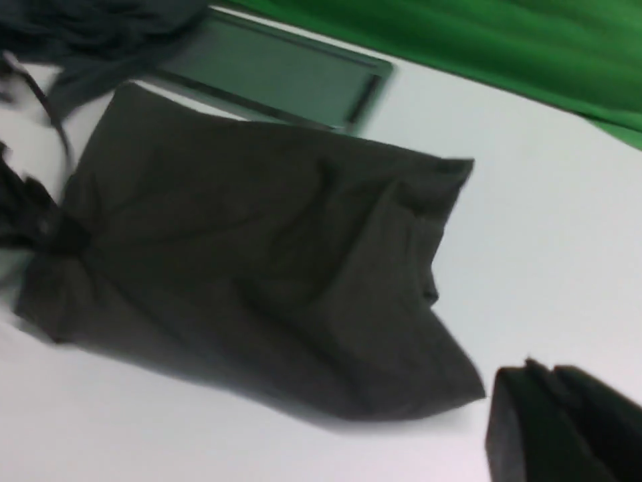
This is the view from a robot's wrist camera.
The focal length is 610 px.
The scene depth at the spot at pixel <178, 157> is 53.5 centimetres.
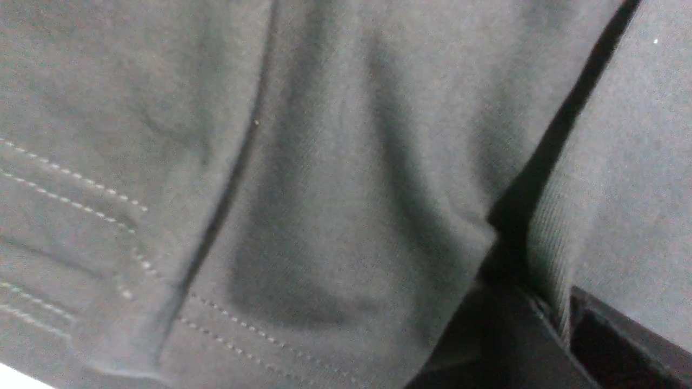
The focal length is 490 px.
The scene depth at the spot at pixel <86, 27> is 10.1 centimetres.
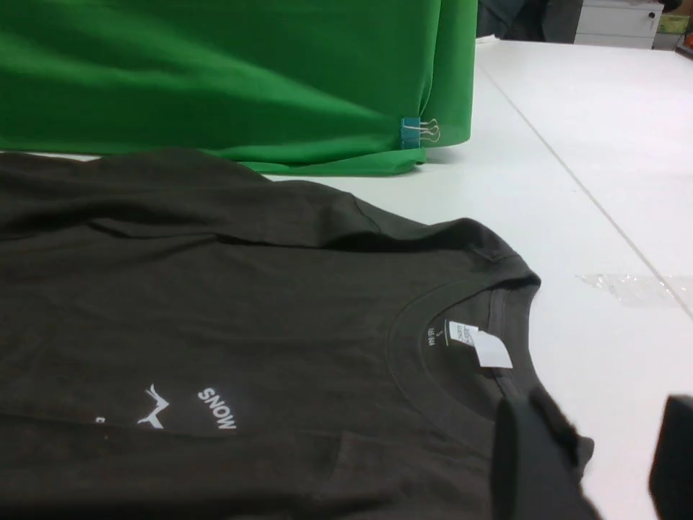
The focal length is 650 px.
The scene depth at the spot at pixel <621, 212> is 62.0 centimetres.
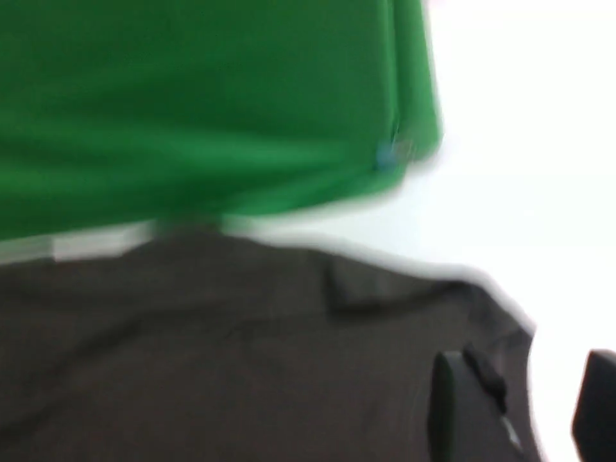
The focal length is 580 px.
The scene depth at the spot at pixel <126, 423> is 47.8 centimetres.
